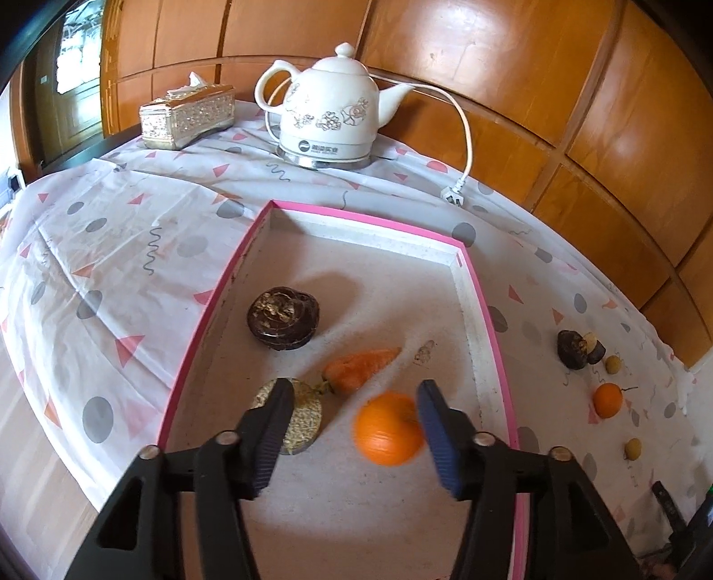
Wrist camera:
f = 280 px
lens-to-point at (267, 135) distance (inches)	16.6
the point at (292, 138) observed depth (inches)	13.4
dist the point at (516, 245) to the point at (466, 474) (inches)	12.6
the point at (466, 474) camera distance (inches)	2.4
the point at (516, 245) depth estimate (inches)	12.1
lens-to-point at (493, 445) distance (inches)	2.6
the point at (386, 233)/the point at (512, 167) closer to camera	point at (386, 233)
